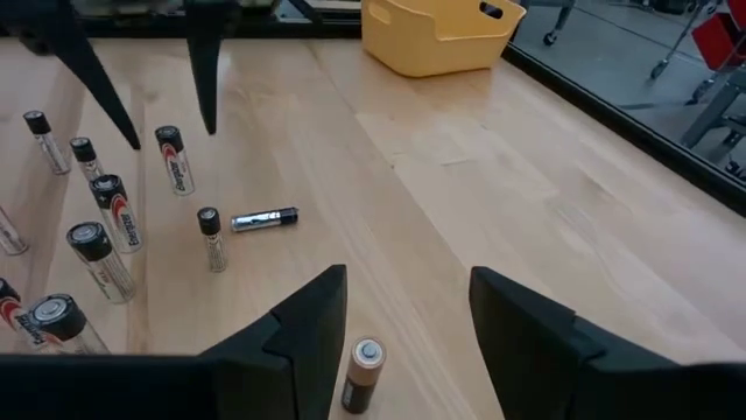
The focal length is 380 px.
> Should the end effector go left or right so it's aligned with the copper-brown battery?
Left.
> Determine whether the yellow bin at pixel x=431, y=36 is positioned to the right of the gripper in the frame. Answer yes or no.
Yes.
> Please tell me how far I should go up or down in the gripper frame to center on the yellow bin. Use cm. No need to be exact.
Up by 9 centimeters.
